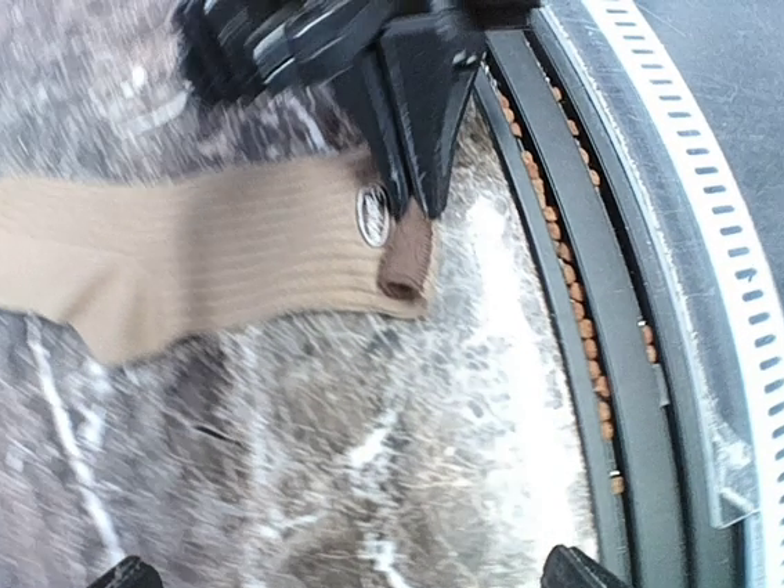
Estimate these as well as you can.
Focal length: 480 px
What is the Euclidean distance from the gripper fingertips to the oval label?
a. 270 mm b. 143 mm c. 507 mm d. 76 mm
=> b
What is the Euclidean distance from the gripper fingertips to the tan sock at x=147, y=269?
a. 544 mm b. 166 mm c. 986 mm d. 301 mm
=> b
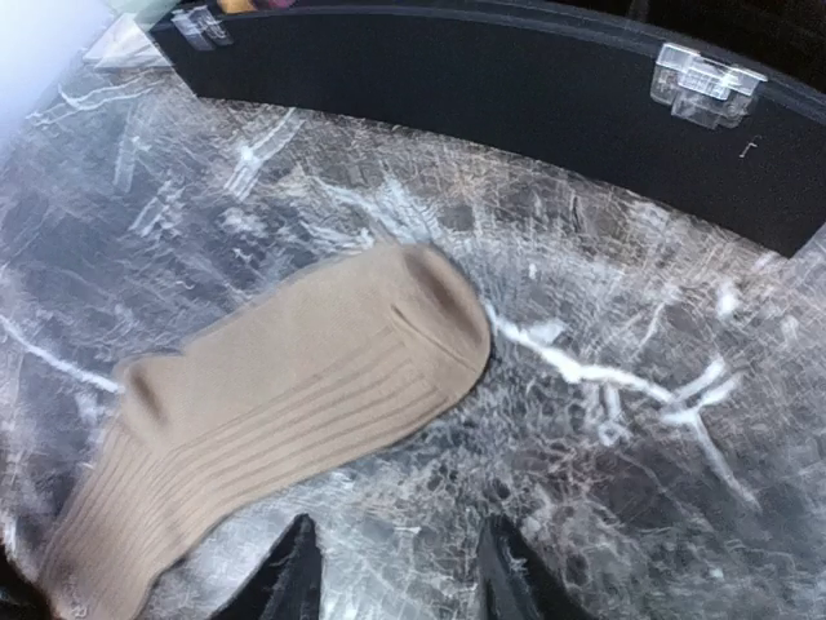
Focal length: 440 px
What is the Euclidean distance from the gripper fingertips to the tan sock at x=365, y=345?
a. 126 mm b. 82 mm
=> b
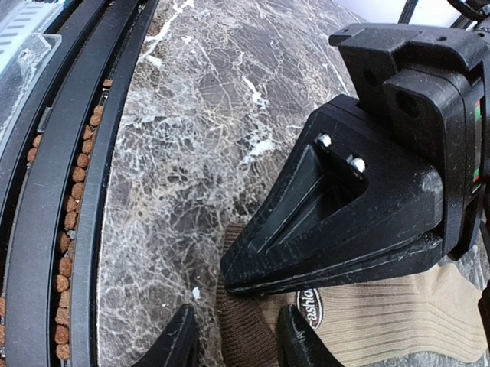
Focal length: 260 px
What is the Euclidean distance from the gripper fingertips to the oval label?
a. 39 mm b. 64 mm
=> a
